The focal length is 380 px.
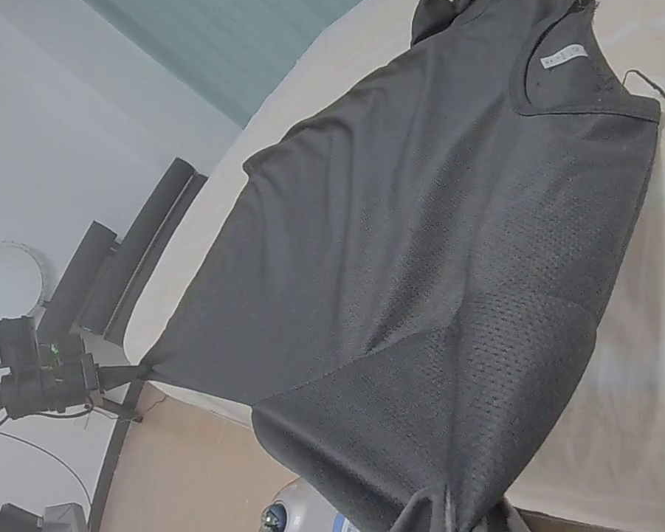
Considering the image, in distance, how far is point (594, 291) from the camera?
0.112 meters

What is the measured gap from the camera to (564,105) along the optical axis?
0.176 metres

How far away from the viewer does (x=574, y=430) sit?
0.114 m

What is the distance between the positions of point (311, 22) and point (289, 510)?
220.0 centimetres

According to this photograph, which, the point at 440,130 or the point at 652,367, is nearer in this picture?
the point at 652,367

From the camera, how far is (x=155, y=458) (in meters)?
1.762

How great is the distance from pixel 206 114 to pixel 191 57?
16.37 inches

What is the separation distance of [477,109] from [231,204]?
1.973 feet

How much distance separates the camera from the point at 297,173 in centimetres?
47.2

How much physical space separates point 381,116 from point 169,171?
246.3cm

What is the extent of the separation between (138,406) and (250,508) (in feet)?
5.682

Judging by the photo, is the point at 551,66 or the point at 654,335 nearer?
the point at 654,335

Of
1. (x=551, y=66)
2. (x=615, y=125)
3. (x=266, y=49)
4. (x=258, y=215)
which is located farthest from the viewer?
(x=266, y=49)

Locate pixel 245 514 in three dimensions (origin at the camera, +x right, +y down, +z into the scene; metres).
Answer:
(-0.289, 0.702, 1.012)

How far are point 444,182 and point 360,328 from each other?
0.101 metres

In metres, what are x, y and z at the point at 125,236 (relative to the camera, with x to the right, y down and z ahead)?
(-1.275, -0.185, 2.332)

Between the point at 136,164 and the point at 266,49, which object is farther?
the point at 136,164

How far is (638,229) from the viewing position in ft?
0.390

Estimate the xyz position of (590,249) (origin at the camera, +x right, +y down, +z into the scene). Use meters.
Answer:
(0.092, -0.007, 0.118)

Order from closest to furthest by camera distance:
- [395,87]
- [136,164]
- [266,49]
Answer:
[395,87] < [266,49] < [136,164]

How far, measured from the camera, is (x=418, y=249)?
8.36 inches

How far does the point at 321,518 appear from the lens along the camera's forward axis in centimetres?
39.8

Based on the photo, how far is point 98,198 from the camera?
233.6 cm
